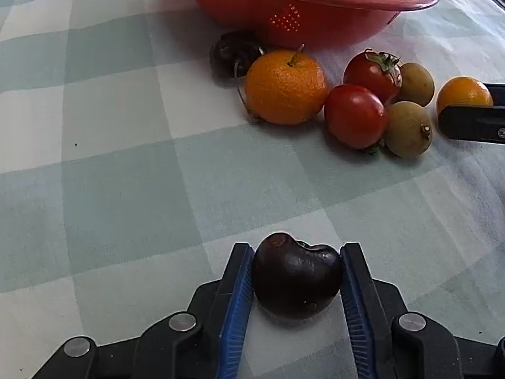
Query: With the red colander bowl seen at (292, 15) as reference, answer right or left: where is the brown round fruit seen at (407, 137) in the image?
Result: right
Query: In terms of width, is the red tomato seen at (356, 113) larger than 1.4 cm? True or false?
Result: true
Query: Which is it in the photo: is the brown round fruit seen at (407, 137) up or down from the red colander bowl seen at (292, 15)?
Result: down
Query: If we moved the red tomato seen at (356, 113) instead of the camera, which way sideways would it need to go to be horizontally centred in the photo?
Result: left
